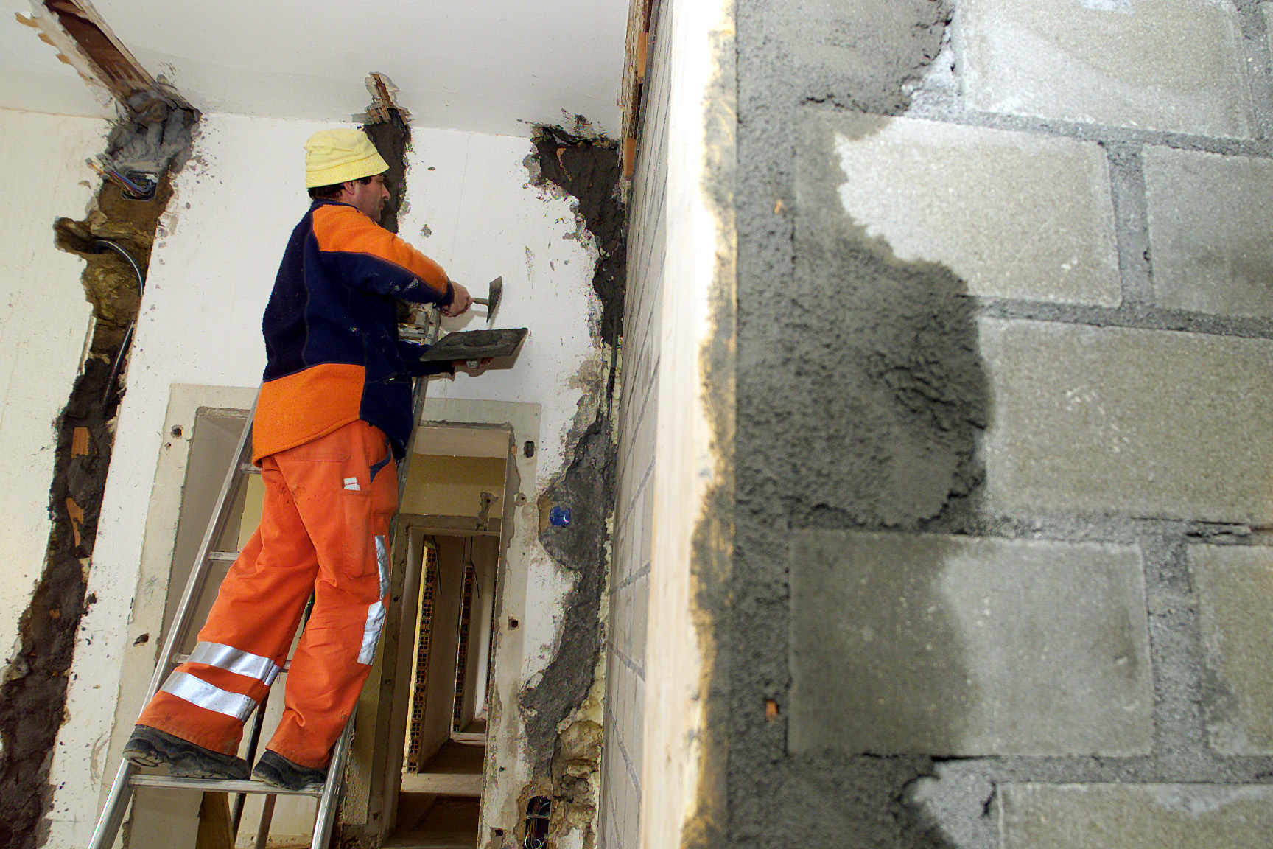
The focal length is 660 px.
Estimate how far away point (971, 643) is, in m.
0.646
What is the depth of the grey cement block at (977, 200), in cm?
73.6
